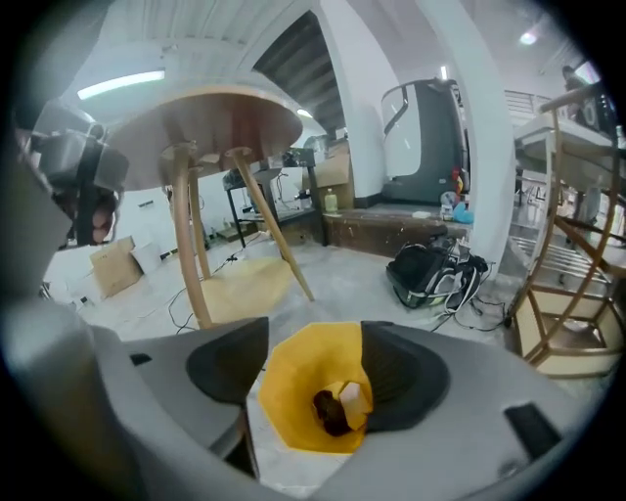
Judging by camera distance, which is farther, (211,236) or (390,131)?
(211,236)

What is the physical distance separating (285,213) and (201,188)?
244.5 centimetres

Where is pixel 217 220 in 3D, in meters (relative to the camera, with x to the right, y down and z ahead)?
(-1.991, -0.577, 2.715)

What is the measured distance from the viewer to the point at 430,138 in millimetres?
759

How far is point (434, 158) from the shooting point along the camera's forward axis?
2.625 feet

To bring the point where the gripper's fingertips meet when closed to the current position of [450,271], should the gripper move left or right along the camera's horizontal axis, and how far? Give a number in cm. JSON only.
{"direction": "right", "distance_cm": 48.4}

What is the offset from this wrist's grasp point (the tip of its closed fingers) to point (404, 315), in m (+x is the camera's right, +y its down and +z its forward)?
(0.397, 0.236, 0.440)

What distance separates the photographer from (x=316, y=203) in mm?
1219

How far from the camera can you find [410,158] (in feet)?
3.065

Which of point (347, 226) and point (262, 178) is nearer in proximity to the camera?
point (262, 178)

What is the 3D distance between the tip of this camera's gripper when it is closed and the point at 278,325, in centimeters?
62.8

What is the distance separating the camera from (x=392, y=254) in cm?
95.4

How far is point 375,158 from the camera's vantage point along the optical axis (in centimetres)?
119.6

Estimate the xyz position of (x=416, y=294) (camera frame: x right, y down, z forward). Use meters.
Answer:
(0.376, 0.168, 0.468)

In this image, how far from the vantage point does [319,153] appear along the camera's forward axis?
1.691m

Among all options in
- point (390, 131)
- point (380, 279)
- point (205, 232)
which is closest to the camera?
point (380, 279)

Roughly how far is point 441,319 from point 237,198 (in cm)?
359.0

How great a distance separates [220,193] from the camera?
2650 millimetres

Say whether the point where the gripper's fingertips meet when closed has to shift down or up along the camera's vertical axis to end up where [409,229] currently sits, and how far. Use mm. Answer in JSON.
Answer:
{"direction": "up", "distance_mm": 170}

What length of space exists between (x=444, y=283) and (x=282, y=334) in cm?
67.5

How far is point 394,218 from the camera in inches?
34.23

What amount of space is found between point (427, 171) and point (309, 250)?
1176 millimetres

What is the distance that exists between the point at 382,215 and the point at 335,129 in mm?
1588

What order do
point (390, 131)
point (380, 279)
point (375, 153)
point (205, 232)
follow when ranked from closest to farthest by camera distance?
point (380, 279) < point (390, 131) < point (375, 153) < point (205, 232)

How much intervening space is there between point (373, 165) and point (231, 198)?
1525mm

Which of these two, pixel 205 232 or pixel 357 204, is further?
pixel 205 232

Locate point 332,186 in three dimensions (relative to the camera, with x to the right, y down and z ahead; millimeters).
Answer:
(161, -550, 1243)
